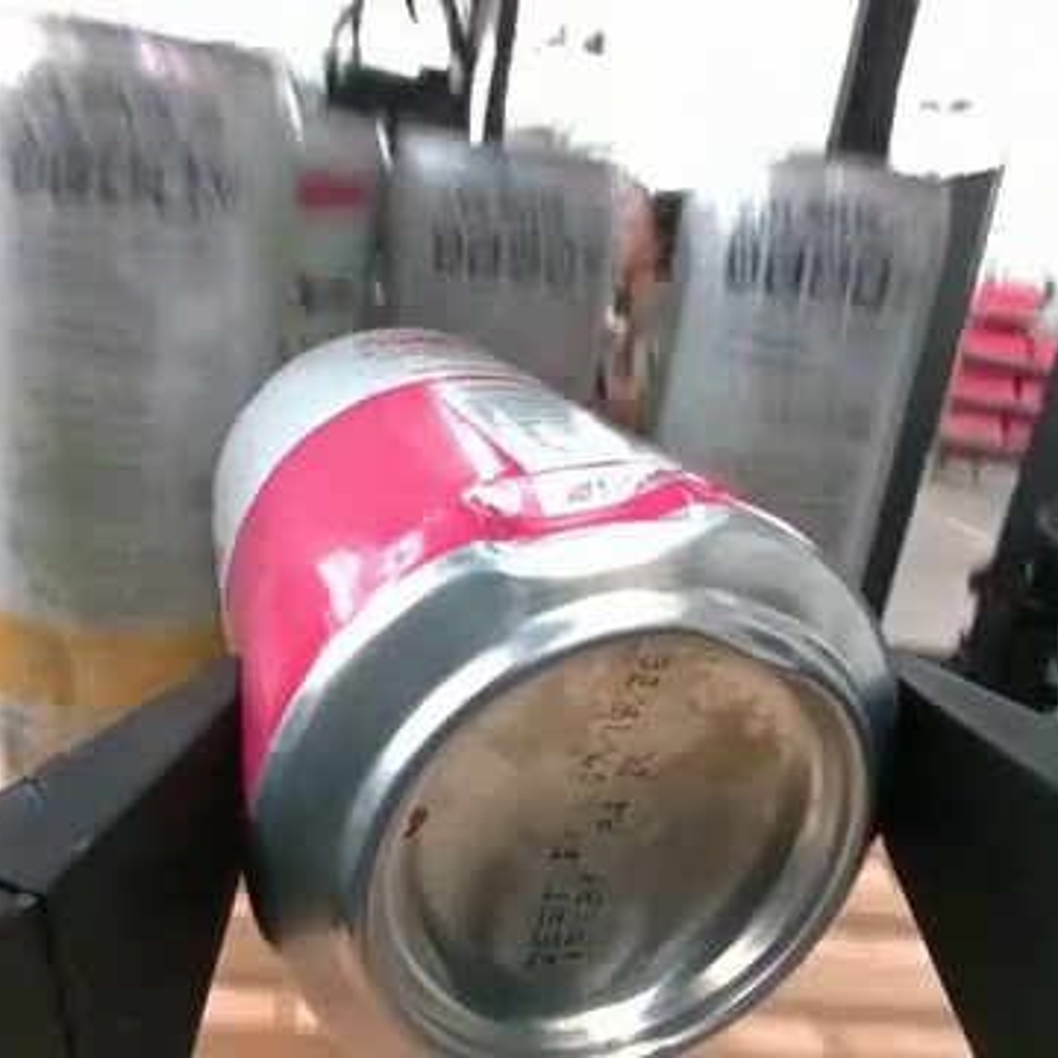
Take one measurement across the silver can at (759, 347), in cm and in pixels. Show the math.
True span: about 4.9 cm
Edge pixels: (676, 326), (910, 385)
Span in the image = sqrt((910 - 676)^2 + (385 - 326)^2) = 241 px
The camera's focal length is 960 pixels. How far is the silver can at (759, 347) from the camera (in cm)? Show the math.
Distance from the camera = focal length * true span / span in the image = 960 * 4.9 / 241 = 19.5 cm
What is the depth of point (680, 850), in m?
0.086
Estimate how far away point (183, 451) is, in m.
0.180
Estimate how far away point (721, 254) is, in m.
0.199
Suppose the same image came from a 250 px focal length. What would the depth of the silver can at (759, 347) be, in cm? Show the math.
Distance from the camera = focal length * true span / span in the image = 250 * 4.9 / 241 = 5.1 cm
